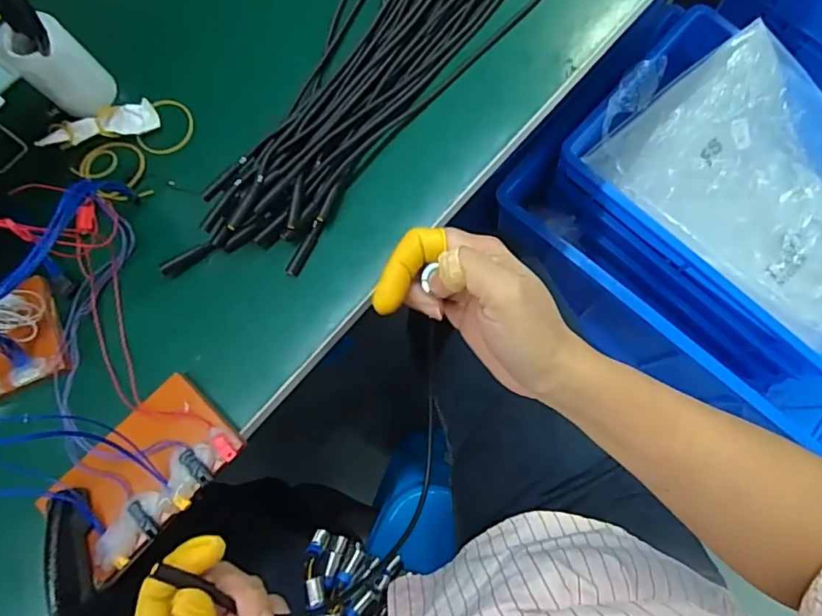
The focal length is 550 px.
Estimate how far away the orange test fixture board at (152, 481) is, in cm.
36.8
